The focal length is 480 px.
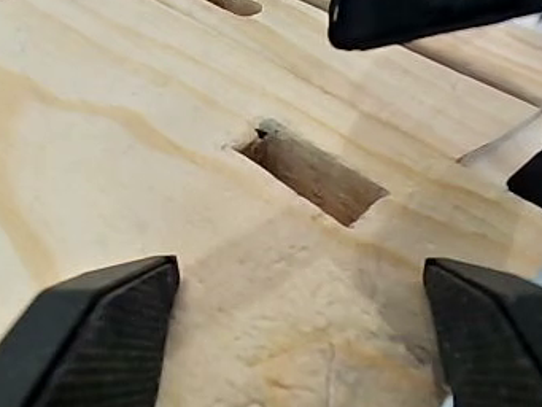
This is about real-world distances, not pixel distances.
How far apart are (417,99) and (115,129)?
0.255 feet

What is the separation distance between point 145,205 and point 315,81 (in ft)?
0.189

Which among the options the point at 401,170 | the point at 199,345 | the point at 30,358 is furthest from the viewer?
the point at 401,170

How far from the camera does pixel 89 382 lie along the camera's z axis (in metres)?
0.066

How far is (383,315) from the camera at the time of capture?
0.296 ft

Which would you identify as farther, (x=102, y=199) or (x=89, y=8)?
(x=89, y=8)

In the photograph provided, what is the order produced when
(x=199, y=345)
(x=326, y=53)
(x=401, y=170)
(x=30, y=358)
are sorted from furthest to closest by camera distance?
(x=326, y=53)
(x=401, y=170)
(x=199, y=345)
(x=30, y=358)

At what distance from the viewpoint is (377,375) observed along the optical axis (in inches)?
3.27

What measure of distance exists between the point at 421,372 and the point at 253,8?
0.127 meters

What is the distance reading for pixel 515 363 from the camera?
0.199 ft

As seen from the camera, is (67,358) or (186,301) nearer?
(67,358)

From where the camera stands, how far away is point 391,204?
10.5 cm

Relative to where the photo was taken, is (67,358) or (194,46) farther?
(194,46)

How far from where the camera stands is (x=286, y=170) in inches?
4.81

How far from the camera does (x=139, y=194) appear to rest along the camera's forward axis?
11.0cm

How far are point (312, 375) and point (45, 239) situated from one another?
0.202 feet

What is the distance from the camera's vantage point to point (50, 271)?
97 mm

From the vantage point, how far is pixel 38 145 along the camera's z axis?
0.389 ft

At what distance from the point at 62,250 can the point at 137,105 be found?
44 mm

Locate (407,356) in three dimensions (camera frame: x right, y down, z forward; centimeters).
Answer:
(2.5, 2.8, 8.5)

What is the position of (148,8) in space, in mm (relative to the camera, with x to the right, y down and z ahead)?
(-38, -60, 157)

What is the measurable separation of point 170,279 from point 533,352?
0.062 m

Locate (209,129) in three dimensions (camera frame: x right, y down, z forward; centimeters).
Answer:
(-1.5, -1.8, 12.2)
